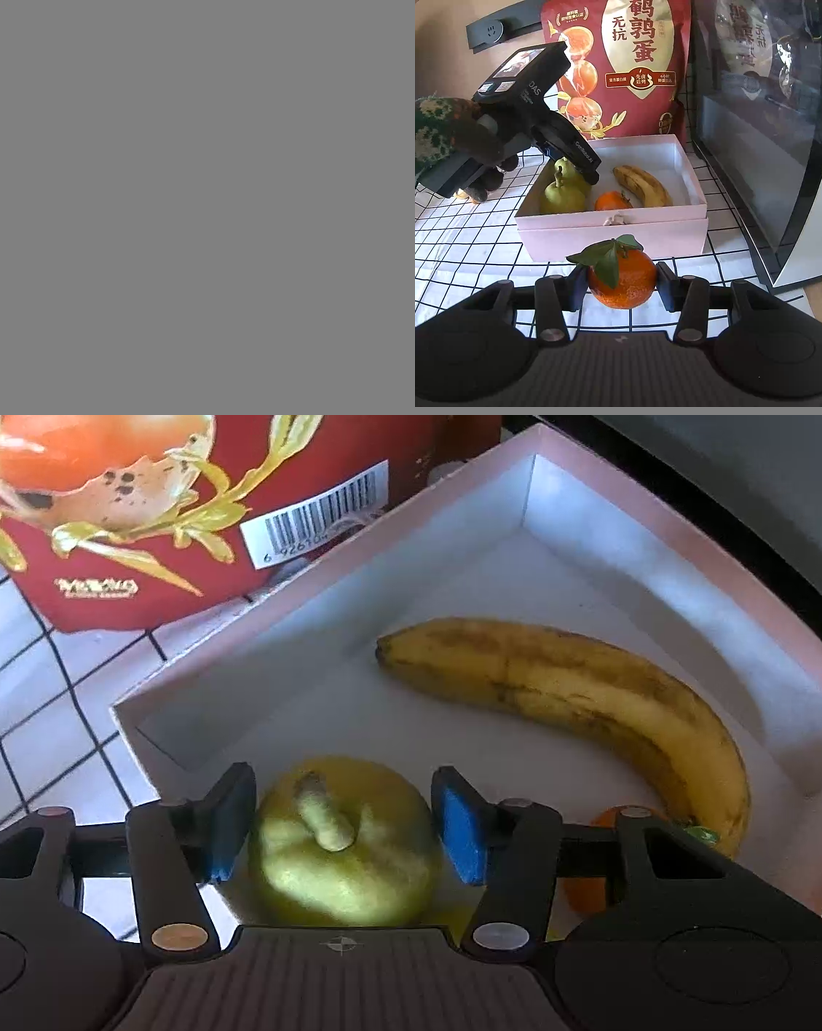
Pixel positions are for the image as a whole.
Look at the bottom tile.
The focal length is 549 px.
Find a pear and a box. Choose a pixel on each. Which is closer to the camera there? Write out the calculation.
Pear: at (345, 847), depth ≈ 11.2 cm
Box: at (703, 560), depth ≈ 16.8 cm
Depths: 11.2 < 16.8
Answer: pear
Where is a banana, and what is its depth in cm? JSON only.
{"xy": [578, 693], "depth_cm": 17.2}
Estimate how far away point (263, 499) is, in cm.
19.8
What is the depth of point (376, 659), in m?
0.212
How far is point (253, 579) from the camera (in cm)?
23.2
